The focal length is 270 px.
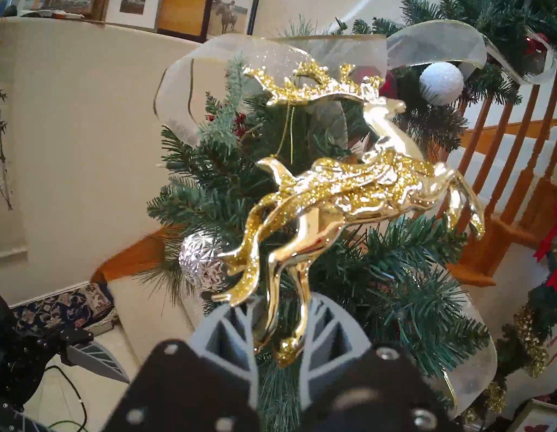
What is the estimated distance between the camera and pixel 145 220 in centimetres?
156.8

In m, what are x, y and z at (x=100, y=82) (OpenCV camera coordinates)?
(-0.808, -0.614, 1.097)

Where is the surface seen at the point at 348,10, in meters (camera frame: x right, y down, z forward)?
(0.460, -1.354, 1.600)

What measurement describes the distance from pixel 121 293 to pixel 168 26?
1472 mm

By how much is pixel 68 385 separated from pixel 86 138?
116.9 centimetres

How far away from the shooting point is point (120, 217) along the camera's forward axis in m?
1.455

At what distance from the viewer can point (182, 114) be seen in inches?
12.12

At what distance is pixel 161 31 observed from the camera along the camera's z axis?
1.251 meters

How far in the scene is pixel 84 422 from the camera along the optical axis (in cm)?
89.0

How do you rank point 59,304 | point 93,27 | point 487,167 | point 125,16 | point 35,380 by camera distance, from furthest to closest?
point 59,304 → point 125,16 → point 93,27 → point 487,167 → point 35,380

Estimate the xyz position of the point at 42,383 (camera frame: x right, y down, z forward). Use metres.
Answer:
(-1.112, 0.781, 0.968)

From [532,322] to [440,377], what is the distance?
0.855 meters

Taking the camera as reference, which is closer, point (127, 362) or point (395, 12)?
point (127, 362)

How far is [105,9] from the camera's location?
106.3cm

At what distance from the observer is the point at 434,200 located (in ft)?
0.355

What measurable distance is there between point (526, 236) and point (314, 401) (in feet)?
3.518

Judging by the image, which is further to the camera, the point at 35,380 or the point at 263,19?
the point at 263,19

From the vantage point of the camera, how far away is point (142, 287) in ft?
4.931

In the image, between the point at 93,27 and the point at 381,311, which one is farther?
the point at 93,27

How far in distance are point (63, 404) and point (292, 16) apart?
2358 mm

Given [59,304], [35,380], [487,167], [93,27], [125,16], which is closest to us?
[35,380]

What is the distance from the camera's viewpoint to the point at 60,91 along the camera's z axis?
0.998 meters

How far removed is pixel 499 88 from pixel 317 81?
22.32 inches
